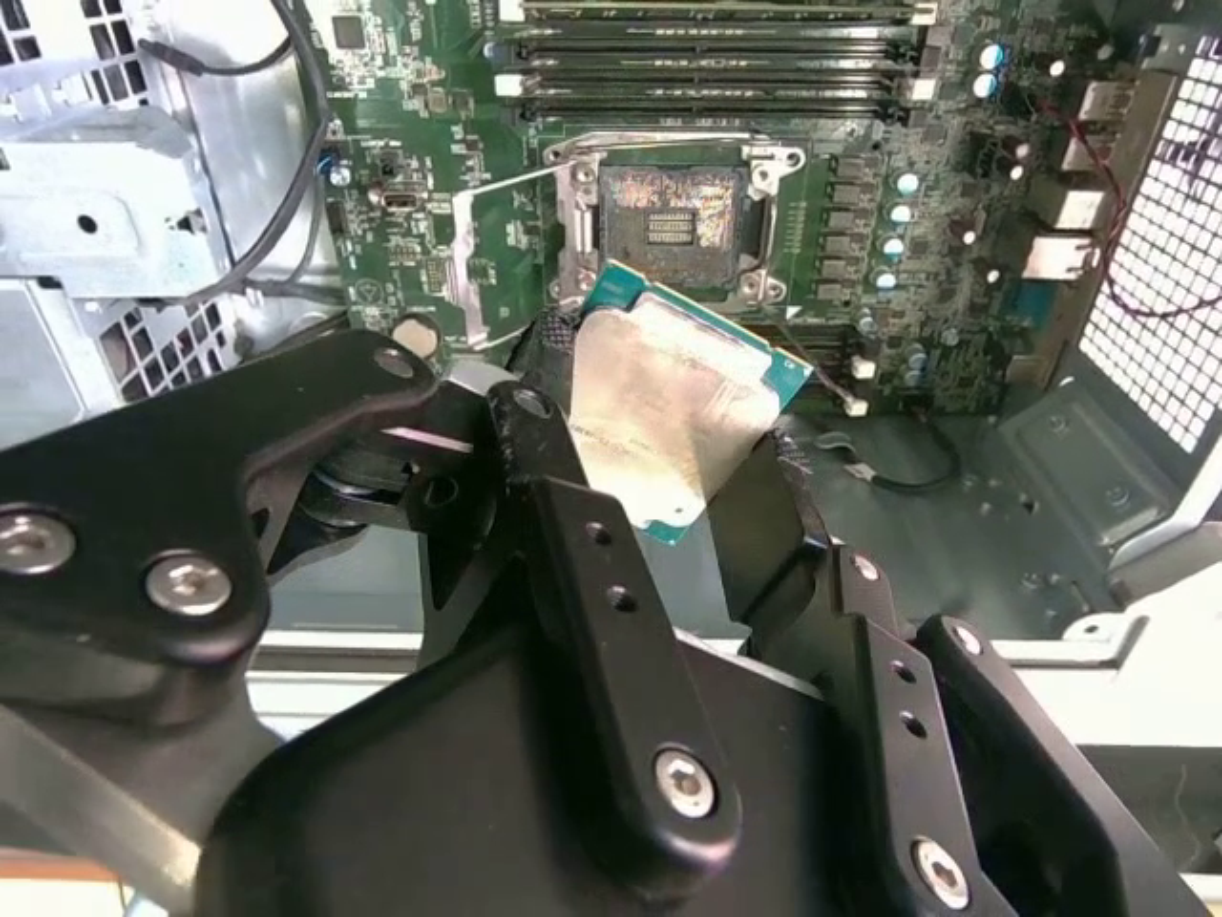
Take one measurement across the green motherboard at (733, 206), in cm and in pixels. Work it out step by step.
Real span ≈ 28.9 cm
Edges: (327, 206), (1066, 206)
Span in the image = 1066 - 327 = 739 px
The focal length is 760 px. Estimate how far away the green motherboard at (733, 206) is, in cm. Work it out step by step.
Depth = focal length × real span / span in the image = 760 × 28.9 / 739 = 29.7 cm
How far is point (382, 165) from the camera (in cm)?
29.8
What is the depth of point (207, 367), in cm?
33.8
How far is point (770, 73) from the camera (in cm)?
27.8
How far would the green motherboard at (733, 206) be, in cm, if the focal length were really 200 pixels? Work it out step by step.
Depth = focal length × real span / span in the image = 200 × 28.9 / 739 = 7.8 cm
